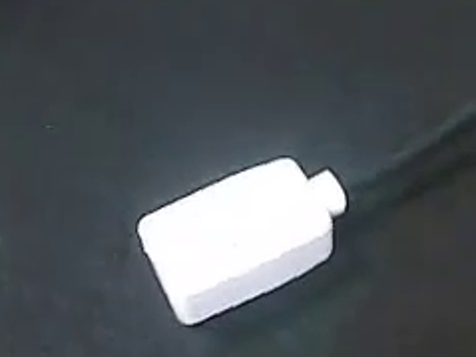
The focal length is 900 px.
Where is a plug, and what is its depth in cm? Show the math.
Pixel: (241, 236)
Edge pixels: (158, 276), (342, 189)
Apparent size = √((342 - 158)² + (276 - 189)²) = 204 px
True size ≈ 5.6 cm
Depth = focal length · true size / apparent size = 900 · 5.6 / 204 = 24.7 cm
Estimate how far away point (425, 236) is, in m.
0.25
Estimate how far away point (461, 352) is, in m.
0.24
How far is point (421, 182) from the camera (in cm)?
26.2
